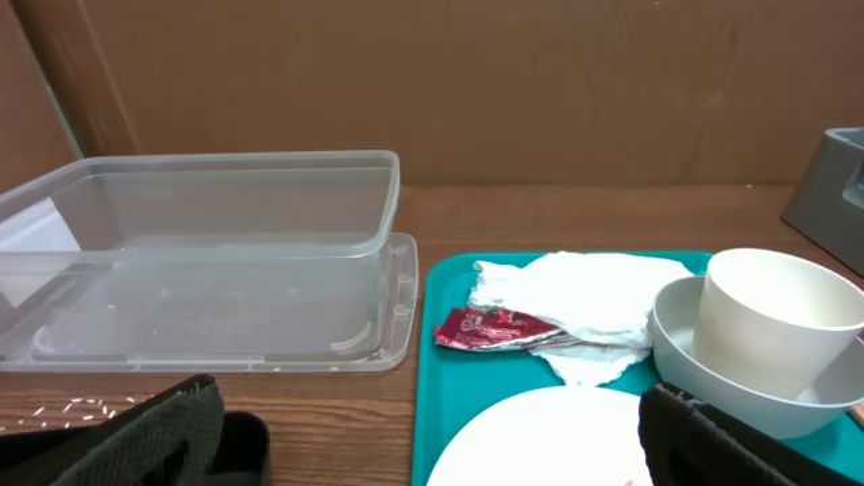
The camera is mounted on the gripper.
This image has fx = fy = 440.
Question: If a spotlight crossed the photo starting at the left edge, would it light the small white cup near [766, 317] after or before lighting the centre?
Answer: after

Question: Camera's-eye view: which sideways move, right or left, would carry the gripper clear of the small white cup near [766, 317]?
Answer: left

